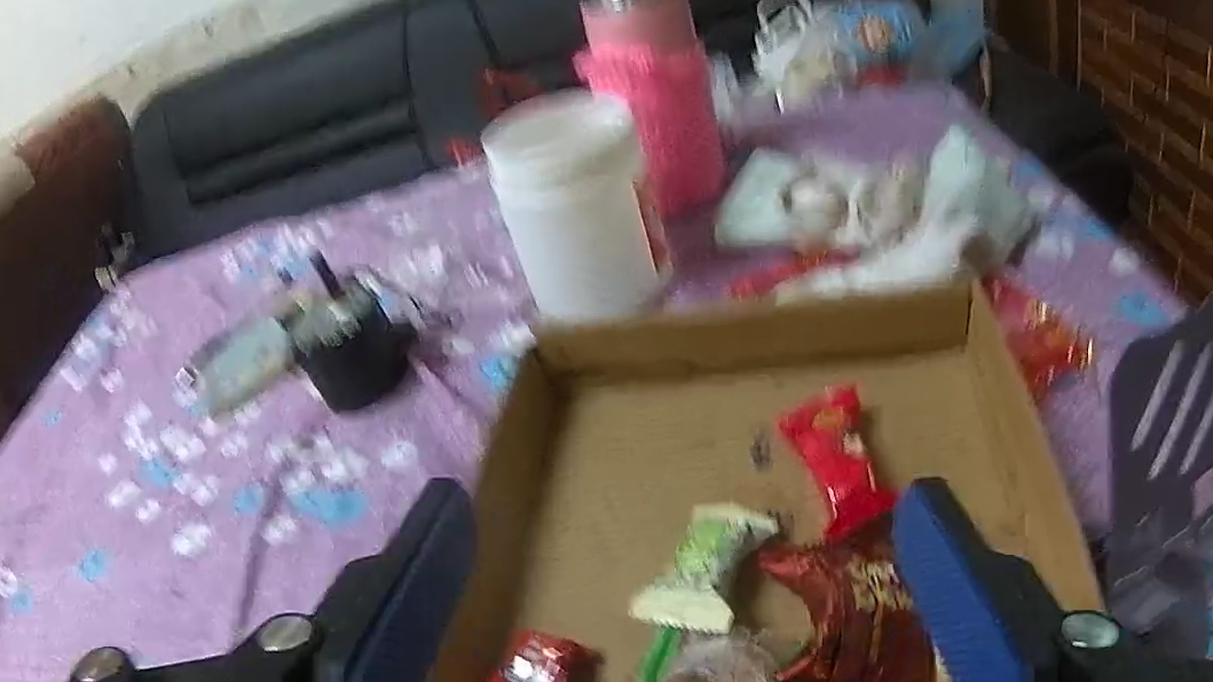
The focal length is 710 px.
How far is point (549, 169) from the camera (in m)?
0.344
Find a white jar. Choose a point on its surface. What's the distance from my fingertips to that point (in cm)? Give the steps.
Where the fingertips would meet: pixel (693, 494), depth ≈ 12.9 cm
White jar: pixel (568, 177), depth ≈ 34.7 cm
Forward = object depth - fingertip depth = 34.7 - 12.9 = 21.8 cm
Right of the fingertips ≈ -6.0 cm
Down from the fingertips ≈ -9.8 cm
Total distance = √(forward² + right² + down²) = √(21.8² + (-6.0)² + (-9.8)²) = 24.6 cm
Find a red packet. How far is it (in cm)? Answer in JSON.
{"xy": [822, 430], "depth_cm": 27.0}
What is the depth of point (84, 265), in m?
1.194
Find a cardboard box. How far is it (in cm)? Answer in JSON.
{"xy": [625, 425], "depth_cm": 31.3}
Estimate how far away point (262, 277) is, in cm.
53.1
